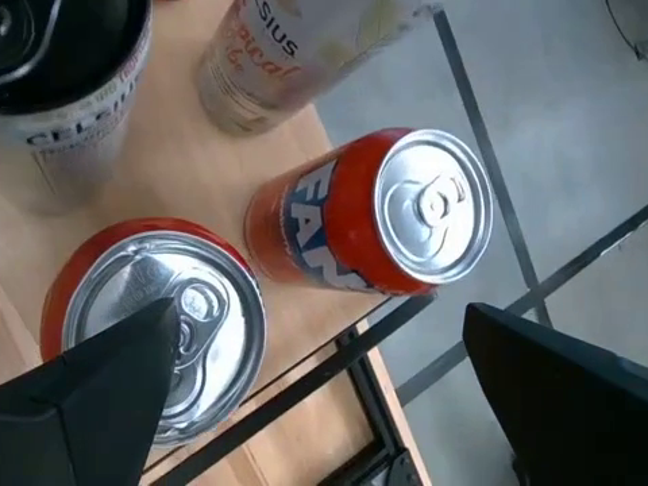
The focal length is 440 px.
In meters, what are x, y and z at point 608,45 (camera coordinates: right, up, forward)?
(1.402, 0.981, 2.271)

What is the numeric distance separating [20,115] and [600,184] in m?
2.571

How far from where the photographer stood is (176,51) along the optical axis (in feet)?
0.765

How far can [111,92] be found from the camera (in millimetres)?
82

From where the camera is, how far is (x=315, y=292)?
0.884 ft

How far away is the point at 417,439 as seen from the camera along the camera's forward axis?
166.8cm

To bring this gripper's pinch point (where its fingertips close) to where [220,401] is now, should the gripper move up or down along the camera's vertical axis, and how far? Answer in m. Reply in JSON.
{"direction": "down", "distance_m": 0.025}

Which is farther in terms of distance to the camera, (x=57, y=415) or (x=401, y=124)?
(x=401, y=124)

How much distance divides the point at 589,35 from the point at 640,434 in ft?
8.749

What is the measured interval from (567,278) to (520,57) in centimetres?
101.1

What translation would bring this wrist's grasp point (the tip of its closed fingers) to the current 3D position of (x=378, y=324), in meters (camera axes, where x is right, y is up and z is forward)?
(0.029, -0.028, 0.141)

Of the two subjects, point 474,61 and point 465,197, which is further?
point 474,61

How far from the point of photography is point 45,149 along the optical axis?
0.088 metres

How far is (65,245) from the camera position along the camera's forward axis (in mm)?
203

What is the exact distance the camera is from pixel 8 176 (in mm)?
113

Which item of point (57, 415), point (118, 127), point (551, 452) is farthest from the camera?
point (118, 127)

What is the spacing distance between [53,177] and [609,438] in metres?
0.138

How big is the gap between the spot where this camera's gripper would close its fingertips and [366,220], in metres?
0.049

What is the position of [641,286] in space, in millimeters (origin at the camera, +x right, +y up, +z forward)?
(1633, -227, 2378)

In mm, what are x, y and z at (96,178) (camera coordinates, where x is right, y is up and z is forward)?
(-84, 24, 155)

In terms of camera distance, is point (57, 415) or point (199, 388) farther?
point (199, 388)

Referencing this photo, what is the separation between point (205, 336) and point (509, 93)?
2.081m

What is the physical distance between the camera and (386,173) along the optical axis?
0.151 m

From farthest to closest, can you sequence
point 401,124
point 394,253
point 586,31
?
point 586,31 → point 401,124 → point 394,253

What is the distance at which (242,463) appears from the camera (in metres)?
0.393

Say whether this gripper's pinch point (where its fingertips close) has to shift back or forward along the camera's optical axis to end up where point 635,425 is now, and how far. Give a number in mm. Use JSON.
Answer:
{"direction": "back", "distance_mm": 45}

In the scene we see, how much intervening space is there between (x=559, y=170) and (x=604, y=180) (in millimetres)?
341
